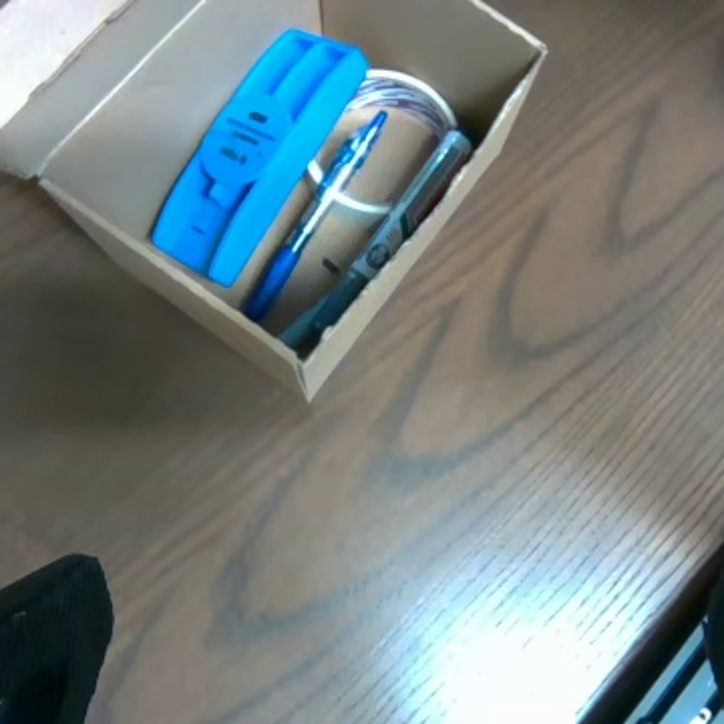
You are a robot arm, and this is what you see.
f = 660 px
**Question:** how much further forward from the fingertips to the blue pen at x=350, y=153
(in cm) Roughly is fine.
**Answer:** 31 cm or so.

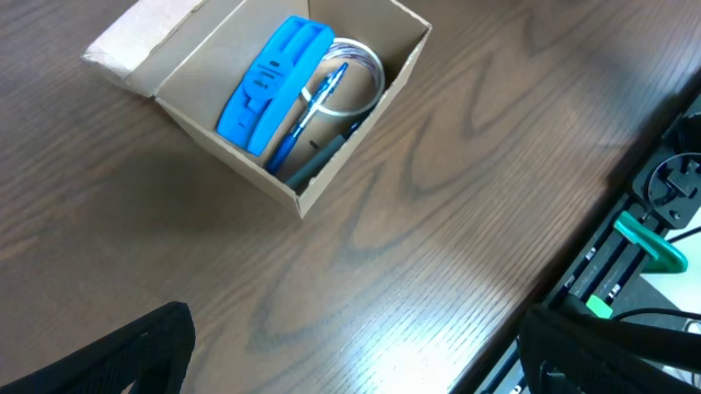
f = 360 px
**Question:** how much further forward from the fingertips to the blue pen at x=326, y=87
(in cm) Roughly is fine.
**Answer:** 30 cm or so.

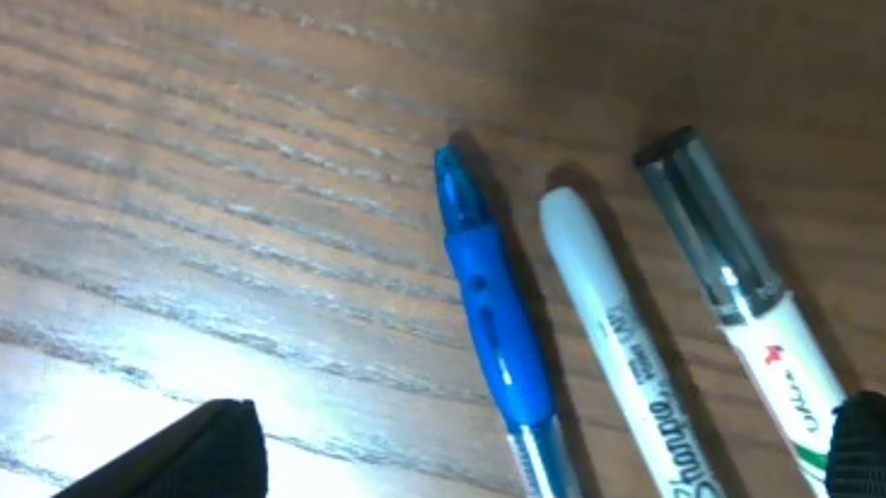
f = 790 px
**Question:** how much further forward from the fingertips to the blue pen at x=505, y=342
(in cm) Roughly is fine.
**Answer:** 5 cm or so.

